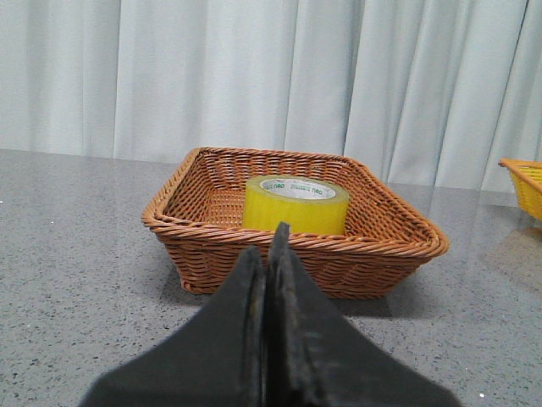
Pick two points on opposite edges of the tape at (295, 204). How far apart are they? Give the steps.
Physical span ≈ 10.5 cm
Opposite edges: (245, 200), (347, 208)
Apparent span = √((347 - 245)² + (208 - 200)²) = 102 px
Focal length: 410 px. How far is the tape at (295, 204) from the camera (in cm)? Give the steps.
Distance = focal length · physical span / apparent span = 410 · 10.5 / 102 = 42.2 cm
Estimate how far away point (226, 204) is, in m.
0.552
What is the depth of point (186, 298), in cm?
33.5
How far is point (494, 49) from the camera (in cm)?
75.9
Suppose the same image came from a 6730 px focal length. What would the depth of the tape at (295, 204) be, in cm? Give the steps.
Distance = focal length · physical span / apparent span = 6730 · 10.5 / 102 = 692.8 cm
